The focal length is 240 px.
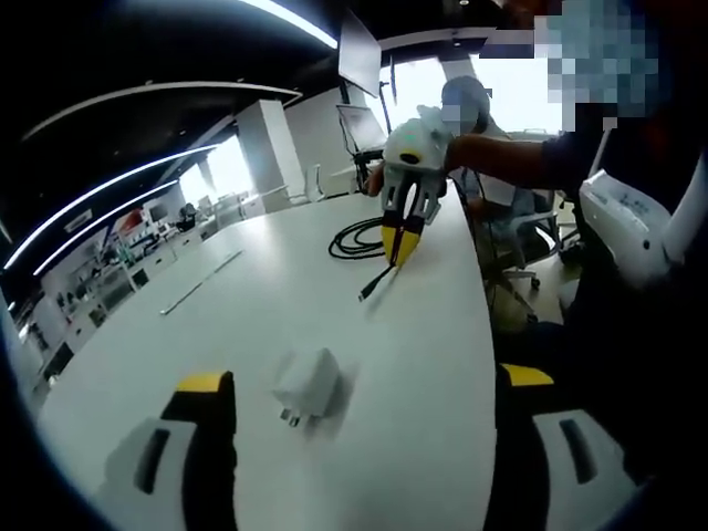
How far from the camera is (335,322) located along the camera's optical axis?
0.809 ft

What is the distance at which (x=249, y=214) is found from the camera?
9.650 feet

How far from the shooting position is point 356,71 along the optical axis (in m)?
0.720

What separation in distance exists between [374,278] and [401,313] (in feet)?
0.272

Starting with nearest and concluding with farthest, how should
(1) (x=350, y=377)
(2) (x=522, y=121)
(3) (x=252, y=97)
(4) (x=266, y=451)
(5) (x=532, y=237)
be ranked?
(4) (x=266, y=451), (1) (x=350, y=377), (5) (x=532, y=237), (2) (x=522, y=121), (3) (x=252, y=97)

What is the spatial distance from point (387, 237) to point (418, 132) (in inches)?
5.40

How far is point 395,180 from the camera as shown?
0.966 ft

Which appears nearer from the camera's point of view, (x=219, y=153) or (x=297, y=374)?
(x=297, y=374)

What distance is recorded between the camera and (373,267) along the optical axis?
13.07 inches

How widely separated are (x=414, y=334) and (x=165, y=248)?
269.3 centimetres

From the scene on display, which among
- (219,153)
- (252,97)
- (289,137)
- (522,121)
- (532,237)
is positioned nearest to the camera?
(532,237)

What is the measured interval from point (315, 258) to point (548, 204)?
100.4 centimetres

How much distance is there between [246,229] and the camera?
905 mm

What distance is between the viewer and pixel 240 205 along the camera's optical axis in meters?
2.600

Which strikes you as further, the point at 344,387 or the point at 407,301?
the point at 407,301

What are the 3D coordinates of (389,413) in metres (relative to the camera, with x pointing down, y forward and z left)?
(0.104, 0.140, -0.021)

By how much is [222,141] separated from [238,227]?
5.797 meters

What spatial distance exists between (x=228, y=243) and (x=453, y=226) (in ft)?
2.510

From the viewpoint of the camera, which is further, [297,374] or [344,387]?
[344,387]

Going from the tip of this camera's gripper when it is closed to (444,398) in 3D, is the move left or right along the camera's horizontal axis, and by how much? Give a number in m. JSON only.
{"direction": "right", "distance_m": 0.061}

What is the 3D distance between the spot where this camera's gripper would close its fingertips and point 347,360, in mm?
78

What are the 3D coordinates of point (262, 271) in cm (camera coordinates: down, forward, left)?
(1.3, 43.4, 19.3)

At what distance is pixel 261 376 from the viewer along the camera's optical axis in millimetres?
195

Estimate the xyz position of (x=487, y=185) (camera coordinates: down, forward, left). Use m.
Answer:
(-0.303, 0.757, -0.481)

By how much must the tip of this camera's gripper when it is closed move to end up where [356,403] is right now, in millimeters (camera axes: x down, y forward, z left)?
(53, 29, 0)

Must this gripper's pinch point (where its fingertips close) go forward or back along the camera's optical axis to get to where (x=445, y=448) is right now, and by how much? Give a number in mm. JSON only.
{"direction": "back", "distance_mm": 20}

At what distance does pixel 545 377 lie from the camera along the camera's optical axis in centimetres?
6.6
